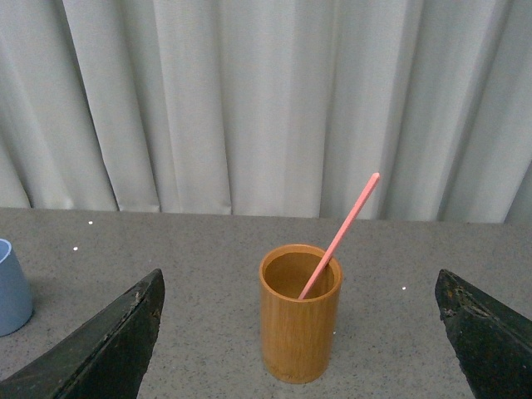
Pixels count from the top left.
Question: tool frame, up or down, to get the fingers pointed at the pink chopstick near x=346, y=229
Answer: down

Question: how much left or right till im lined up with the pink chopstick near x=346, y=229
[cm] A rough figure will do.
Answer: right by 7

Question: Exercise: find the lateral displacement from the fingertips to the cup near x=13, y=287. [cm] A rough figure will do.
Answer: left by 31

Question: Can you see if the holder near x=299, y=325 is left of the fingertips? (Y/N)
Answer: N

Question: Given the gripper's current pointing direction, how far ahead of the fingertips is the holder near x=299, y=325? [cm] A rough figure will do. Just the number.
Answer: 13

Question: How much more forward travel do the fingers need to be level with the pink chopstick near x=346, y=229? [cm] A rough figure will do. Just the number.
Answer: 19

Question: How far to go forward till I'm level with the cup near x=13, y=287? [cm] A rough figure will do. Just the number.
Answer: 22

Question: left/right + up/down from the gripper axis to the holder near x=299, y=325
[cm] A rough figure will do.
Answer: right by 2 and down by 18

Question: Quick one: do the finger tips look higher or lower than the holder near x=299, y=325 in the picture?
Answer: higher

